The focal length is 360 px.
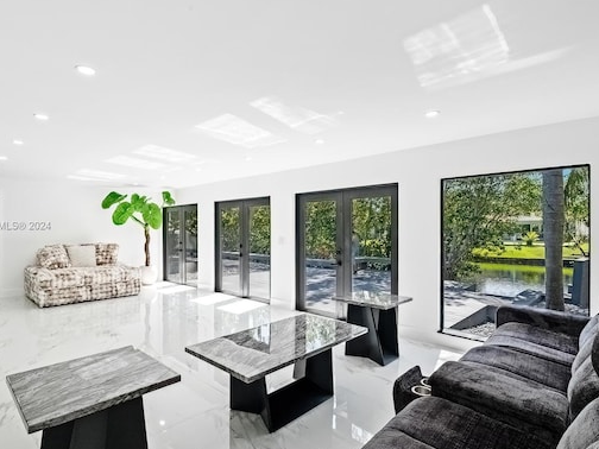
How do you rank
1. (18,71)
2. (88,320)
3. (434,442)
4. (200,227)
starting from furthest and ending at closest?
(200,227), (88,320), (18,71), (434,442)

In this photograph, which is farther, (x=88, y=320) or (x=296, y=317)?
(x=88, y=320)

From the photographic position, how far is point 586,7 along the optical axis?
1730 millimetres

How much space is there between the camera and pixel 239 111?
3.00 m

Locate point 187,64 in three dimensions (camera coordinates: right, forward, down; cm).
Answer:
(-70, 218, -99)

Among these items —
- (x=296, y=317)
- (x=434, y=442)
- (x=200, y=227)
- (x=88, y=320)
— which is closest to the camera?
(x=434, y=442)

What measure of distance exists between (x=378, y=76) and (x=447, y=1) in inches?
30.1

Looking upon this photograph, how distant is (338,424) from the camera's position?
8.21 ft

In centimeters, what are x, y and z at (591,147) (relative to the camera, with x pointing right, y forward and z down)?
(264, 338, -70)

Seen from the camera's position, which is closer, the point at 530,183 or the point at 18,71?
the point at 18,71

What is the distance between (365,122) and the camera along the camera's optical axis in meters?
3.39

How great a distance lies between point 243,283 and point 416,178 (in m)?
3.94

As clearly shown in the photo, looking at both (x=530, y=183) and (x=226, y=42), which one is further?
(x=530, y=183)

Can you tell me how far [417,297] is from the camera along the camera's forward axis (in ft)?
14.5

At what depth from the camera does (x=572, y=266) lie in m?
3.63

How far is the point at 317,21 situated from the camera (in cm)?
178

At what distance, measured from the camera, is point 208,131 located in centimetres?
357

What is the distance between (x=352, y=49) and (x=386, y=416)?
249 centimetres

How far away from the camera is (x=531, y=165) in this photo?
3.69 metres

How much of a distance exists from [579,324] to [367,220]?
8.56ft

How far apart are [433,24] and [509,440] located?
6.50ft

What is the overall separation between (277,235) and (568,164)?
3.97 m

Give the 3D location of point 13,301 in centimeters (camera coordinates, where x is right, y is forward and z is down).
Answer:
(-540, 641, 145)
